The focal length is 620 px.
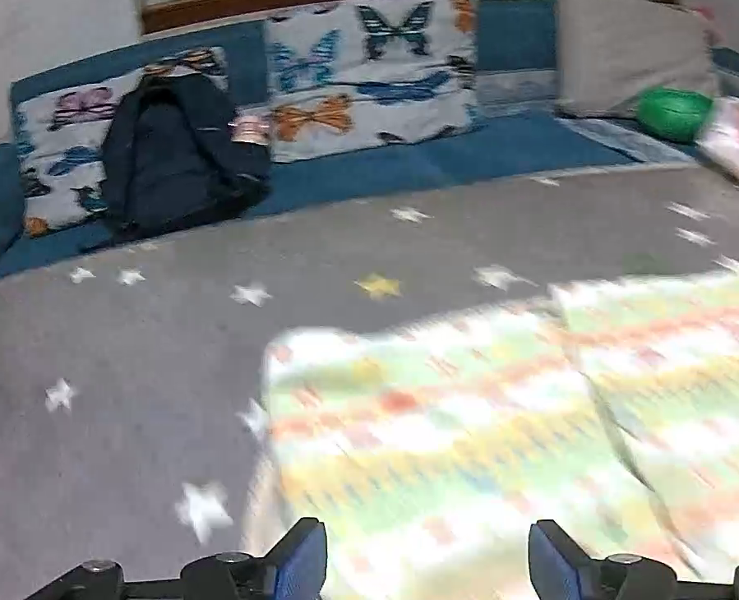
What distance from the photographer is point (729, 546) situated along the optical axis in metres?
0.201

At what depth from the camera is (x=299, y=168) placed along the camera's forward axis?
1.531 metres

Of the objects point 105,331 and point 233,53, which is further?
point 233,53

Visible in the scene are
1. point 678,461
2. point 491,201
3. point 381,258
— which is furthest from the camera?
point 491,201

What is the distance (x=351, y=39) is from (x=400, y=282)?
1416 millimetres

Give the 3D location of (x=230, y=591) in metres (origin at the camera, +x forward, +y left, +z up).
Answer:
(0.085, 0.022, -0.044)

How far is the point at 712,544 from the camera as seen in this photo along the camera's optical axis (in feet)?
0.670

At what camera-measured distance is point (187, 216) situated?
1.253 m

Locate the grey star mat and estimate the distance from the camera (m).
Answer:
[39, 382], 0.342 m

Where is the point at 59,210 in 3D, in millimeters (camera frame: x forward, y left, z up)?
(1365, 766, 239)

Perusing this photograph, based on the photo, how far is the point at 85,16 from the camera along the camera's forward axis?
1584 mm

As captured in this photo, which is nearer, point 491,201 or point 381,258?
point 381,258

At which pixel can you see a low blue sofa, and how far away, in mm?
[344, 168], 1503 mm

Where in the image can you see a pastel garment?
(557, 415)

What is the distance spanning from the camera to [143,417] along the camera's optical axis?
30.5 centimetres

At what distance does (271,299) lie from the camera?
1.284ft

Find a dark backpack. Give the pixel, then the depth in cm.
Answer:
(175, 160), 125.6 cm

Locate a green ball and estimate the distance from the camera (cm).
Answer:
(672, 113), 153.8 cm

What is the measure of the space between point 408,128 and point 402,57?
0.220m

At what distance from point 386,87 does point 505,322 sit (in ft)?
4.703

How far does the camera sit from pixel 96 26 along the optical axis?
1.611 m

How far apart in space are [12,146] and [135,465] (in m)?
1.584
